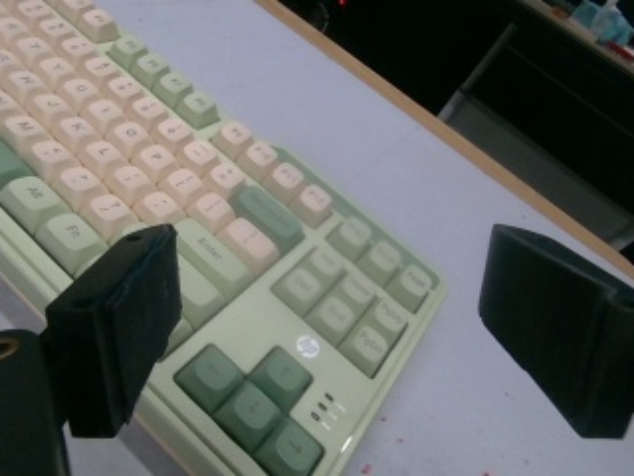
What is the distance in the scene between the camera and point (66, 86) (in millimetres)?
209

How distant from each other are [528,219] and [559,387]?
361 mm

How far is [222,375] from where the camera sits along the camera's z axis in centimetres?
15.0

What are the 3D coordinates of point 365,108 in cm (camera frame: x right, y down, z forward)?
(4.6, -12.3, 41.1)

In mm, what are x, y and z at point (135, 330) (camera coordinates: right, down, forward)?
(-32, 16, 74)

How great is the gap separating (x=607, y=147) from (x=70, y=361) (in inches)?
67.67

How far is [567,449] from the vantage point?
0.805ft

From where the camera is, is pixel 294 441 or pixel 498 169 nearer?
pixel 294 441

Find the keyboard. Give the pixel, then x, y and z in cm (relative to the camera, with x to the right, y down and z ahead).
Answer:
(175, 179), at (-6.7, -2.7, 19.9)

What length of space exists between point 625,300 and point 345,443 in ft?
0.390

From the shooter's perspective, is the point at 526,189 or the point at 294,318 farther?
the point at 526,189

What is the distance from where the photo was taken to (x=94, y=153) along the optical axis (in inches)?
7.44

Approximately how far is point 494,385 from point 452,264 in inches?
3.47

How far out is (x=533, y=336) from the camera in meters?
0.086

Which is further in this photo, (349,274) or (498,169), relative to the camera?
(498,169)

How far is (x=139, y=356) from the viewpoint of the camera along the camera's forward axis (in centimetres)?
7.5

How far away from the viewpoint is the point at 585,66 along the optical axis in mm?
1059

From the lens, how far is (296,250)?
209 millimetres
